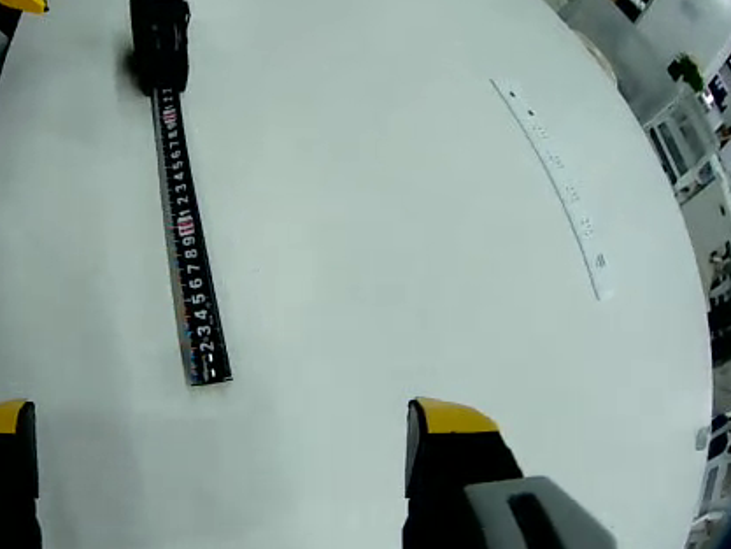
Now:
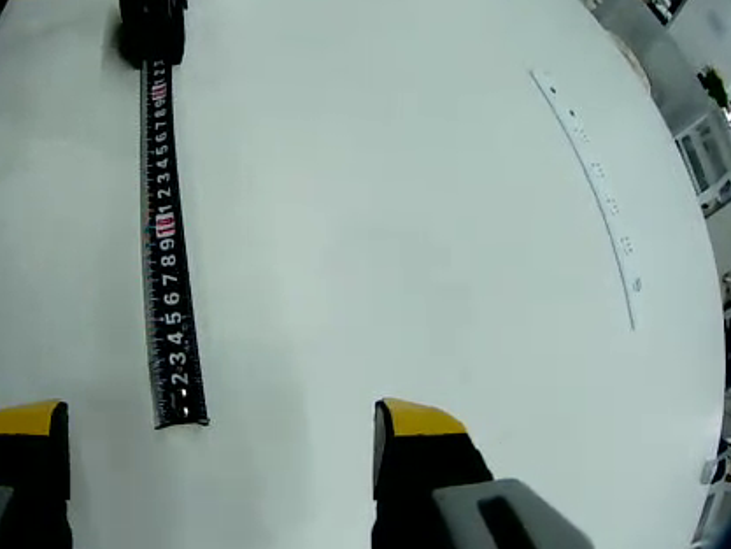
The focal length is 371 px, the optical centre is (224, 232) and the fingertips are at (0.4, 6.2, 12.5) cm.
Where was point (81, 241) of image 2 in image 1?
[113, 243]
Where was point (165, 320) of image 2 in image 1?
[193, 303]
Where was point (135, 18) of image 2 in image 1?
[148, 53]
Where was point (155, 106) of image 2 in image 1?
[167, 128]
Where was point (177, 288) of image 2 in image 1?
[201, 276]
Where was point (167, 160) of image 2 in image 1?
[183, 173]
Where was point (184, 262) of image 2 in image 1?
[205, 257]
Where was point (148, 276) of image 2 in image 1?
[174, 267]
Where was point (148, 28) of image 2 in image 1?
[157, 60]
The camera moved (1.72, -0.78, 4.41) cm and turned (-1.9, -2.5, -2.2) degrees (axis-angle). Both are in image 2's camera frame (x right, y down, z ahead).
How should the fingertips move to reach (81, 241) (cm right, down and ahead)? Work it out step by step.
In image 1: (113, 243)
Lens distortion: too large to triangulate
Depth by eye ≈ 20.4 cm
Right of the camera ≈ -8.3 cm
Down from the camera ≈ 0.5 cm
From the fingertips = (right, down, depth) - fingertips = (-8.3, 0.5, 20.4) - (0.4, 6.2, 12.5) = (-8.7, -5.7, 7.9) cm
If I closed now, would that point be between the fingertips? no
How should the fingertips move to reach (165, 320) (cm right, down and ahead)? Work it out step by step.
In image 1: (193, 303)
Lens distortion: small
Corrected for the turn = (193, 303) rotated by (1.9, 2.5, 2.2) degrees = (207, 289)
Parallax in x = 207 - 165 = 42 px
Pixels from centre = 207 - 224 = -17 px
Depth = (focal length × move right - pixels from centre × move ahead) / parallax = (371 × 1.72 - (-17) × 4.41) / 42 = (638.12 - (-74.97)) / 42 = 713.09 / 42 = 17.0 cm
Right of the camera = (x - centre x) × depth / focal length = (165 - 224) × 17.0 / 371 = -2.7 cm
Down from the camera = (y - centre y) × depth / focal length = (320 - 232) × 17.0 / 371 = 4.0 cm
From the fingertips = (right, down, depth) - fingertips = (-2.7, 4.0, 17.0) - (0.4, 6.2, 12.5) = (-3.1, -2.2, 4.5) cm
If I closed now, would that point be between the fingertips? no
